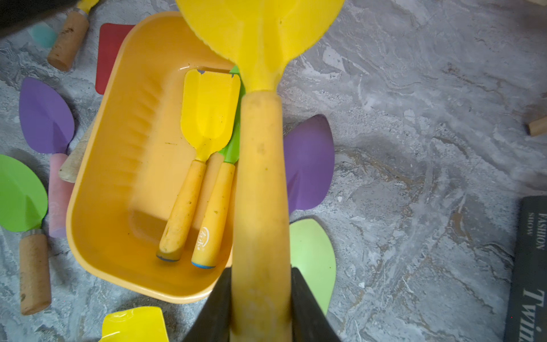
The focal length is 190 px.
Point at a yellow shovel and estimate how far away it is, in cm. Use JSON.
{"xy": [211, 89], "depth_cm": 22.4}
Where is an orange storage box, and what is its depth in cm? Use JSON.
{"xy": [139, 153], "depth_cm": 23.7}
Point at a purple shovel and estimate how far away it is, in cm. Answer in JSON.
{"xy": [308, 144], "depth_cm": 21.6}
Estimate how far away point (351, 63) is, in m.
0.240
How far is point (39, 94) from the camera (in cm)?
26.7
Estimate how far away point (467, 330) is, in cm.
19.2
